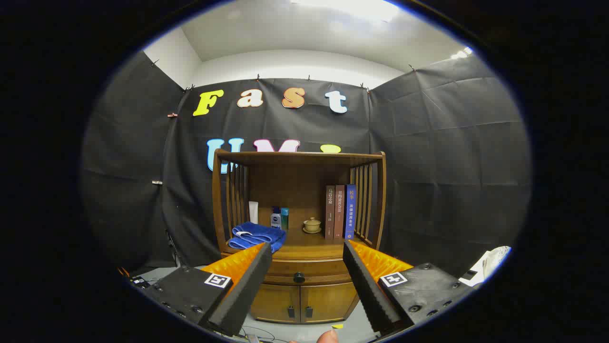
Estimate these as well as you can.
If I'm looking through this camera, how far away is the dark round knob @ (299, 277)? 413 millimetres.
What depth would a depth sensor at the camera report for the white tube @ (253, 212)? 708 millimetres.
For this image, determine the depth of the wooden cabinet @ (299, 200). 795 millimetres.
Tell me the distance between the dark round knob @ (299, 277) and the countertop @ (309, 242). 202 millimetres.
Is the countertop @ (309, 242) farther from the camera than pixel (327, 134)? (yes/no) No.
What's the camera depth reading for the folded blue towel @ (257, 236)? 511 millimetres.
